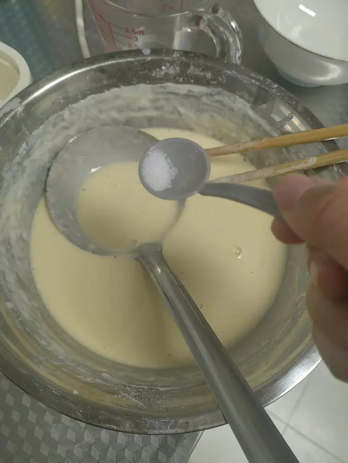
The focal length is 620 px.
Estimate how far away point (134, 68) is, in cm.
27.7
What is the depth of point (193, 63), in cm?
27.5
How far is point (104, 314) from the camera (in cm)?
28.3
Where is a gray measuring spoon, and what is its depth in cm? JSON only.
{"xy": [193, 176], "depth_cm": 27.1}
